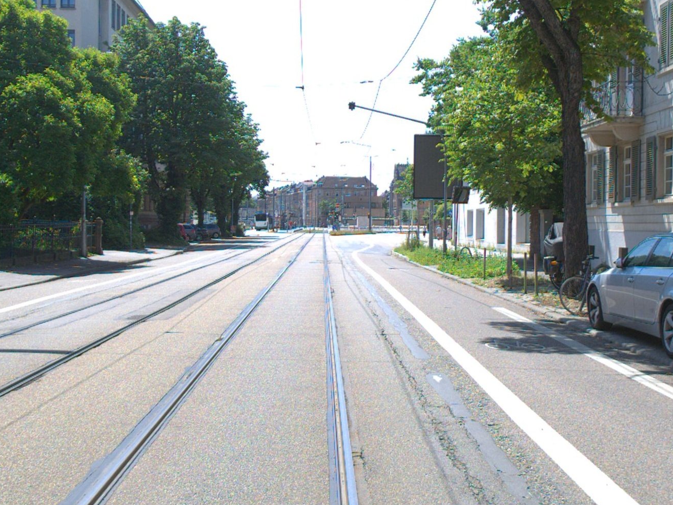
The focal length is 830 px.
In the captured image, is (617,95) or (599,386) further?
(617,95)

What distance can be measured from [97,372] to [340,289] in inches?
467

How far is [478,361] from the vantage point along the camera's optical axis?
969 cm

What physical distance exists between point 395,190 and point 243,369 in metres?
39.6

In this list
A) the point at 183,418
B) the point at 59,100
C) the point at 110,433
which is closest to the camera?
the point at 110,433

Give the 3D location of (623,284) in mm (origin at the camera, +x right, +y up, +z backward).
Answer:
(4025, -434, -11630)

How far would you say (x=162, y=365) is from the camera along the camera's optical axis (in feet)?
29.7

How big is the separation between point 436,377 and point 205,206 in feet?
227

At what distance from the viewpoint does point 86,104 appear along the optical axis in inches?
1228

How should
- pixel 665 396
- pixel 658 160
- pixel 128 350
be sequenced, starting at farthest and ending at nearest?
pixel 658 160, pixel 128 350, pixel 665 396

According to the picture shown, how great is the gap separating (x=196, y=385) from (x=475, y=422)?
297cm

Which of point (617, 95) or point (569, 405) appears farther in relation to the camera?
point (617, 95)

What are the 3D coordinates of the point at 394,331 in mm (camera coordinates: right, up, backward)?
(850, -1109, -12142)

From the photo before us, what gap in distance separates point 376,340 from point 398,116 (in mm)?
24636

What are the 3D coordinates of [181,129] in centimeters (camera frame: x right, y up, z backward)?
(-1080, 817, -5762)

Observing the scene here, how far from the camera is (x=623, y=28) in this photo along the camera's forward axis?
1527cm

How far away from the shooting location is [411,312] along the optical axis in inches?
593

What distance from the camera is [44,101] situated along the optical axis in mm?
29494

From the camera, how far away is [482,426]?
651 centimetres

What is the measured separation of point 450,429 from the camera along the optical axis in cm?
636

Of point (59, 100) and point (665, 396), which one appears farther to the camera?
point (59, 100)

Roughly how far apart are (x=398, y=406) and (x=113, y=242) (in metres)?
41.9

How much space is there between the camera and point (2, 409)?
686 cm
